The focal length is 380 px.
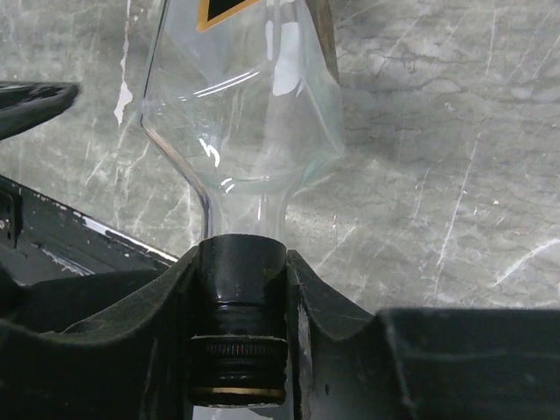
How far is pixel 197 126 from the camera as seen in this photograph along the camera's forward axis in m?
0.14

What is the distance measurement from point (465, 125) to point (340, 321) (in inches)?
7.90

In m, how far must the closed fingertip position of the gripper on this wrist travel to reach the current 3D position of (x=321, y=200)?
0.14

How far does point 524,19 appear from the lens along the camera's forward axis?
0.689 ft

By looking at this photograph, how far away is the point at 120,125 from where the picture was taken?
1.108 feet

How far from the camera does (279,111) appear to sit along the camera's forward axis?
0.14m

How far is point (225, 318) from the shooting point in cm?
11.4

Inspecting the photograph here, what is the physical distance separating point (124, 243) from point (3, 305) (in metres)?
0.21

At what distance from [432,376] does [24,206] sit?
495 millimetres

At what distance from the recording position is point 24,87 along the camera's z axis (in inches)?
4.23

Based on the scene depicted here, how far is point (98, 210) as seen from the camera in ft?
1.23

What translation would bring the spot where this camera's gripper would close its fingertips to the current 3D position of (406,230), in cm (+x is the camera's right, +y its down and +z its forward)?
(9.8, -0.4, 11.1)

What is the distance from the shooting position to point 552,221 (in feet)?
0.74

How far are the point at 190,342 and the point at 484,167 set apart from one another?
8.04 inches

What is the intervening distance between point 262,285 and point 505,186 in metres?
0.18

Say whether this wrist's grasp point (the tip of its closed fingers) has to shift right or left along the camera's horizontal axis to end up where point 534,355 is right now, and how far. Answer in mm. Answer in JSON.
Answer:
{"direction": "right", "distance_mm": 34}

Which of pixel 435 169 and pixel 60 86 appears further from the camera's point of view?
pixel 435 169

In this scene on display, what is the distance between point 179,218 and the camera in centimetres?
33.4

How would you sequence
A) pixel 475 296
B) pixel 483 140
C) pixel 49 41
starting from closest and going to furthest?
1. pixel 483 140
2. pixel 475 296
3. pixel 49 41

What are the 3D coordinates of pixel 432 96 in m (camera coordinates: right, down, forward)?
(0.093, -0.069, 0.236)

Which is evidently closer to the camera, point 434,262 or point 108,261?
point 434,262

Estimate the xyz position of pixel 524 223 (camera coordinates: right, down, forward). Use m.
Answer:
(0.146, 0.008, 0.233)

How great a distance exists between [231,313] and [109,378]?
0.206 feet

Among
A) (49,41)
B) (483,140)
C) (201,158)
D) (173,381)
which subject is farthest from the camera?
(49,41)

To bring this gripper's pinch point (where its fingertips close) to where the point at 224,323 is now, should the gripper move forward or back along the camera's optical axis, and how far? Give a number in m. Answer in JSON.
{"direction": "back", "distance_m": 0.035}

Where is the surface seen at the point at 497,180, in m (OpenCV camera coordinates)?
(0.130, -0.018, 0.233)
